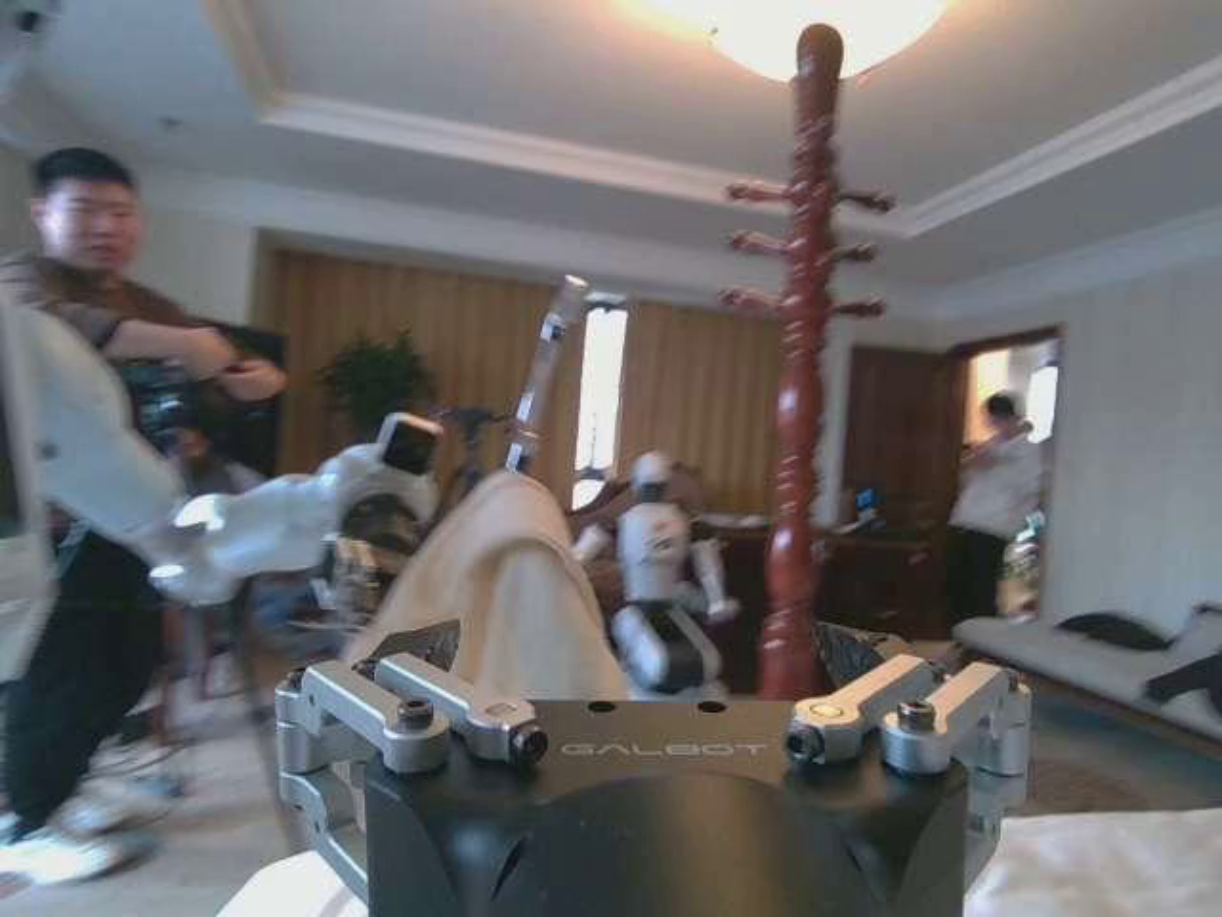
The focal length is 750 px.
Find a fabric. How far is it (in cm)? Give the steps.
Position in the image: (999, 497)
Edge pixels: (988, 531), (1016, 437)
Size in the image = sqrt((1016 - 988)^2 + (531 - 437)^2) = 98 px
True size ≈ 57.9 cm
Depth = focal length * true size / size in the image = 750 * 57.9 / 98 = 443.1 cm
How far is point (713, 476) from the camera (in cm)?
577.3
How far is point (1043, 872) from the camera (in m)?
0.885
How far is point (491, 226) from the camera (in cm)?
459.6
